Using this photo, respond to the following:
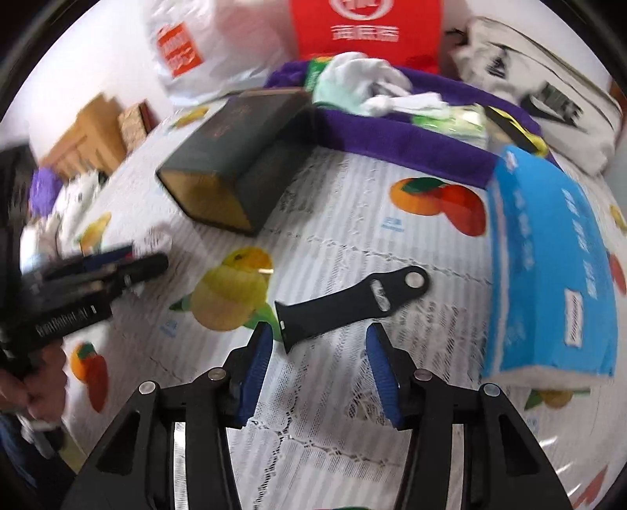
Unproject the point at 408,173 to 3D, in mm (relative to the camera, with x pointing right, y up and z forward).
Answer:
(76, 79, 184)

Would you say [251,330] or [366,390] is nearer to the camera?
[366,390]

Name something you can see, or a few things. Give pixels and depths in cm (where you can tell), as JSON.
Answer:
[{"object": "black watch strap", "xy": [353, 302], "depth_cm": 13.8}, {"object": "purple towel", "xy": [408, 137], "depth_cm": 16.6}, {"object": "blue tissue pack", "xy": [549, 267]}]

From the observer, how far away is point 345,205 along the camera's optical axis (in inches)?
6.85

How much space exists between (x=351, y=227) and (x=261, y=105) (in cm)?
11.7

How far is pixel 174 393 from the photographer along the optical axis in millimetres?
65

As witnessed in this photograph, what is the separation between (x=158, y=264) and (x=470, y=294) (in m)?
0.21

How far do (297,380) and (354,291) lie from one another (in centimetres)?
6.1

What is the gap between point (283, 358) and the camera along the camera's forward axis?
12.6cm

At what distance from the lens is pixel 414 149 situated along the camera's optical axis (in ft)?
0.56

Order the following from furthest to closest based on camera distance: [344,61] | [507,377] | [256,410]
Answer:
[344,61] → [256,410] → [507,377]

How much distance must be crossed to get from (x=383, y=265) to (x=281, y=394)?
97 millimetres

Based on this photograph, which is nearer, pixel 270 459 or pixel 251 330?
pixel 270 459

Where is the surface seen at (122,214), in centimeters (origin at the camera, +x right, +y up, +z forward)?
(-23.5, 6.2, 21.3)

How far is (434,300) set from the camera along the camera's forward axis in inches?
5.25

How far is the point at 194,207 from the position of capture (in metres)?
0.16

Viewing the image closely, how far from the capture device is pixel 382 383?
0.276ft

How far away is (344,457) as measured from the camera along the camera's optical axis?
0.314 ft
